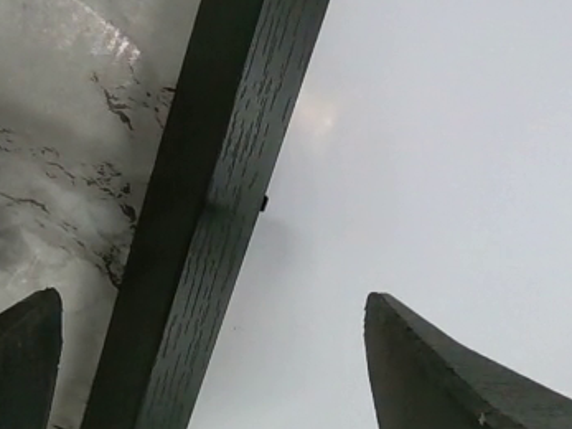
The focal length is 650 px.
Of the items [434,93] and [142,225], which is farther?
[434,93]

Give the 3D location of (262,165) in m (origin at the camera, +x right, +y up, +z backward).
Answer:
(-0.006, 0.012, -0.156)

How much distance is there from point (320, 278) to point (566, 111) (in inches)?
4.72

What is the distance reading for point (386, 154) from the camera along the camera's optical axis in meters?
0.210

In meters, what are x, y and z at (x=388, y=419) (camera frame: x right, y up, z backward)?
(0.020, -0.040, -0.126)

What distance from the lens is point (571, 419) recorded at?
78mm

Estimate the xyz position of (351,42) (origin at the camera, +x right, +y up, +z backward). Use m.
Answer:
(0.018, 0.049, -0.185)

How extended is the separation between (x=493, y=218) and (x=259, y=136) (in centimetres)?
13.8

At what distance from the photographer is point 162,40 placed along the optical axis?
0.513ft

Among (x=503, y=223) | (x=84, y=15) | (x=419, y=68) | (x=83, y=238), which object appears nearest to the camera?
(x=84, y=15)

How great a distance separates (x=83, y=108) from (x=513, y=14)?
0.473 feet

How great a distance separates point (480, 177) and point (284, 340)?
0.094 metres

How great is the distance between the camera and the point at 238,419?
0.723 feet

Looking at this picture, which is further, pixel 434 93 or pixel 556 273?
pixel 556 273

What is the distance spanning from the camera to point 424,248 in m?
0.241

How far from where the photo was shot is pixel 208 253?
0.157 m

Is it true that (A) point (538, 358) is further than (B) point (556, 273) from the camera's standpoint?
Yes

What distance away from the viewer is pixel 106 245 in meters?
0.169

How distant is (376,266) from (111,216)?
0.331 feet

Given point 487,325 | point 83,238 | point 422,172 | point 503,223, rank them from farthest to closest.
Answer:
point 487,325
point 503,223
point 422,172
point 83,238

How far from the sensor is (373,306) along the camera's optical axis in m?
0.140

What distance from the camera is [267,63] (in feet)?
0.480

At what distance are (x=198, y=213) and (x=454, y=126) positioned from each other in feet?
0.357
